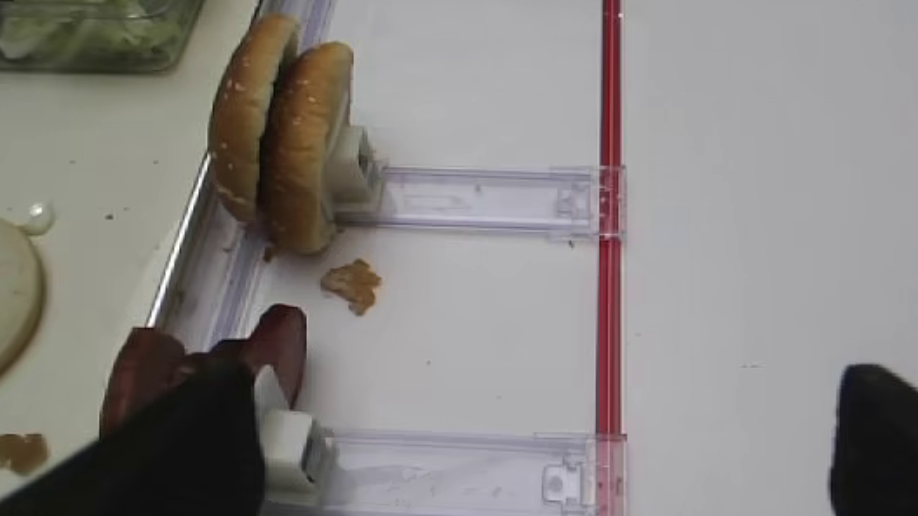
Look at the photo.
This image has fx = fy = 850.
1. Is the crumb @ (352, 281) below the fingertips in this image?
No.
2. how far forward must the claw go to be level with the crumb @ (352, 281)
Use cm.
23.8 cm.
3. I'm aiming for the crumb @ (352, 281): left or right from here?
Left.
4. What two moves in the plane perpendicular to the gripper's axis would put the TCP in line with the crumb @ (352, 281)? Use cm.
8.5 cm left, 10.1 cm down.
